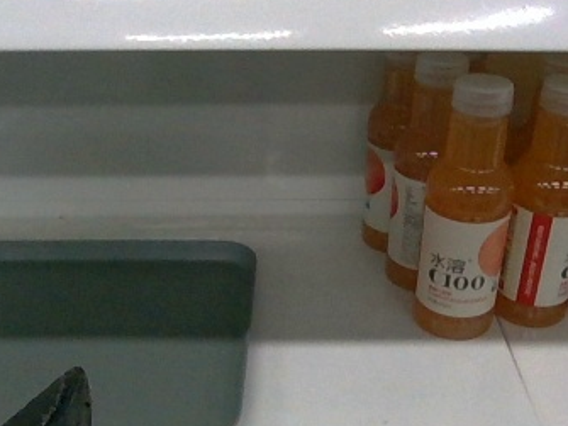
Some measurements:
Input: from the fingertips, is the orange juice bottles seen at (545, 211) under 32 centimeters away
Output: no
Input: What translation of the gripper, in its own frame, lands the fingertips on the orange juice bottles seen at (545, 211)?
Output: right 16.2 centimeters; down 16.7 centimeters; forward 36.4 centimeters
